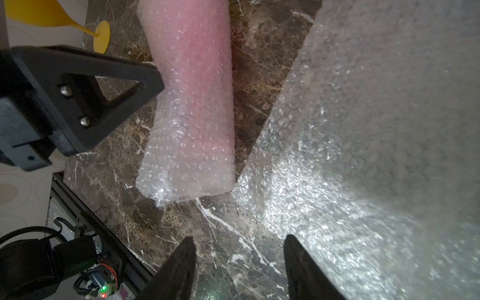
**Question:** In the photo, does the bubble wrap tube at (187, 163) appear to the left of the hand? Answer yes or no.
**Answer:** Yes.

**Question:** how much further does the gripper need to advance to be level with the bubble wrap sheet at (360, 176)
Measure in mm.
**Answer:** About 60 millimetres.

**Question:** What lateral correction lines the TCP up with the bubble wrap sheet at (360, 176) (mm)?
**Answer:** 106 millimetres to the right.

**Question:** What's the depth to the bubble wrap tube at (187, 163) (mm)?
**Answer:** About 160 millimetres.

